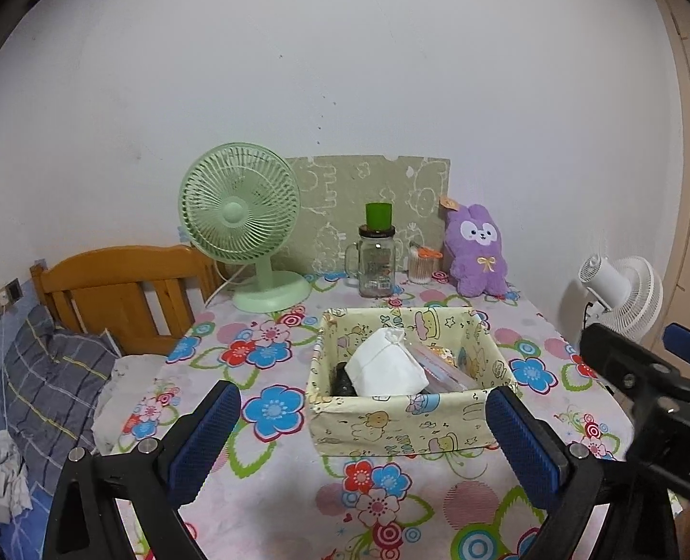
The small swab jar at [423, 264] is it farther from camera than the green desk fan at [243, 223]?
Yes
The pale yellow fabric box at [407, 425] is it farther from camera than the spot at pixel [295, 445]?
No
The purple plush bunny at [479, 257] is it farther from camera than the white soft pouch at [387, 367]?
Yes
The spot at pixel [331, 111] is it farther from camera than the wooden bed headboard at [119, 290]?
No
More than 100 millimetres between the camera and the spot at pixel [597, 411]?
Yes
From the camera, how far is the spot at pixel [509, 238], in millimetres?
693
